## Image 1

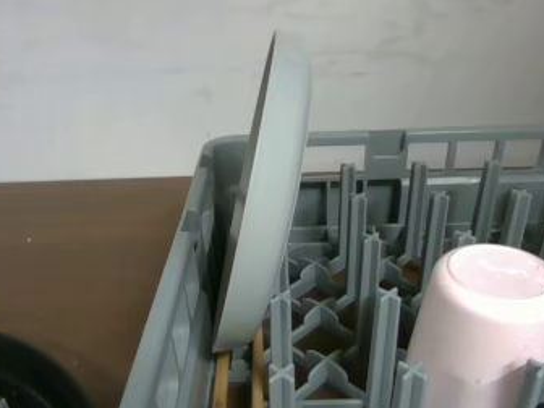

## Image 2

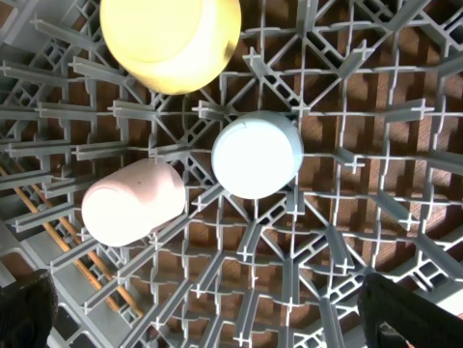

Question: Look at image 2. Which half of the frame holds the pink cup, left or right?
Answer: left

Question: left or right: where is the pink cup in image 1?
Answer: right

